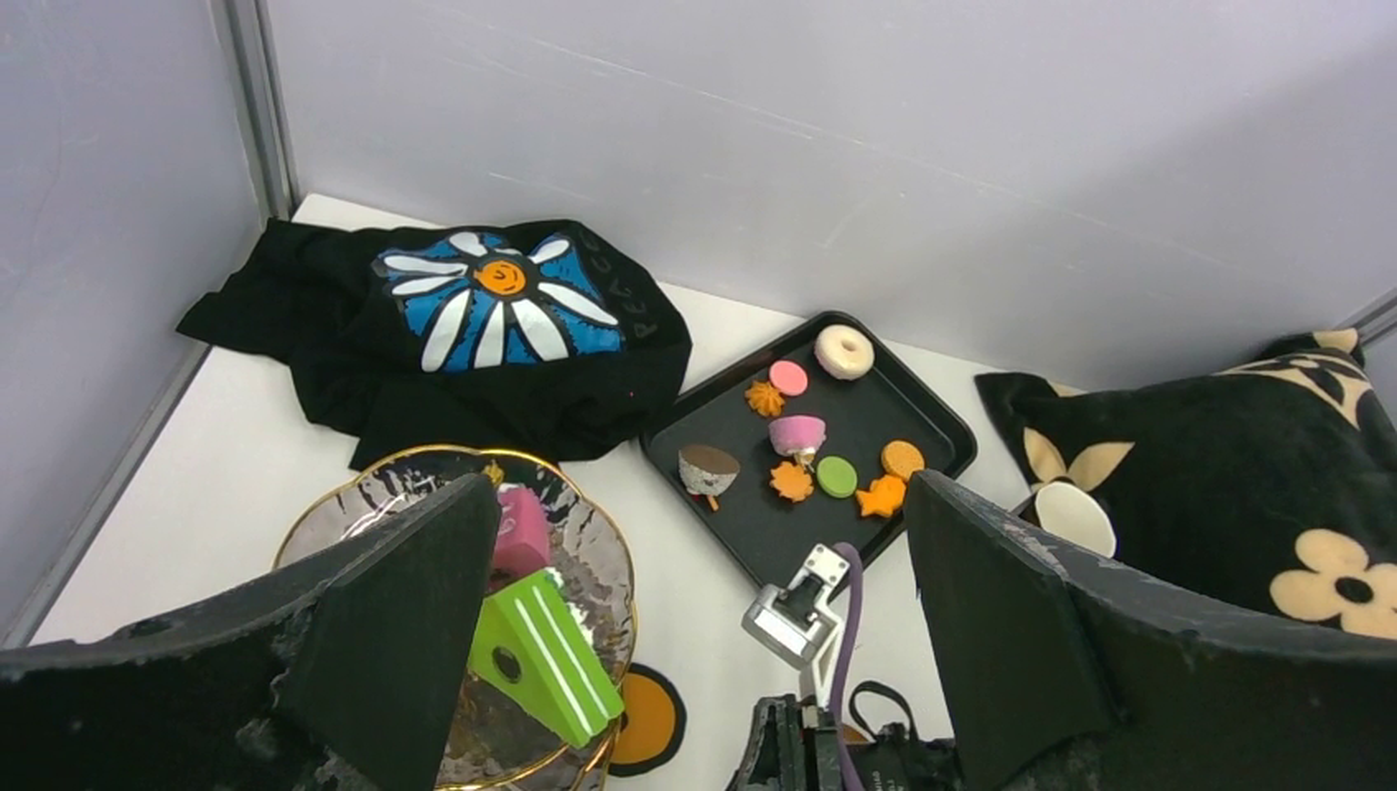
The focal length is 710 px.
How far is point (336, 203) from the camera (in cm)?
73.4
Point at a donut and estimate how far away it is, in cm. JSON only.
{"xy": [841, 345], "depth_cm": 80.0}
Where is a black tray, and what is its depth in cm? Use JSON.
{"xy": [880, 407], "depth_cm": 81.3}
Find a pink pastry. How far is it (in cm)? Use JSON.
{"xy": [798, 432], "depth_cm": 69.6}
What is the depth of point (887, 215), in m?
0.735
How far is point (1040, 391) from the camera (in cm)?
85.6
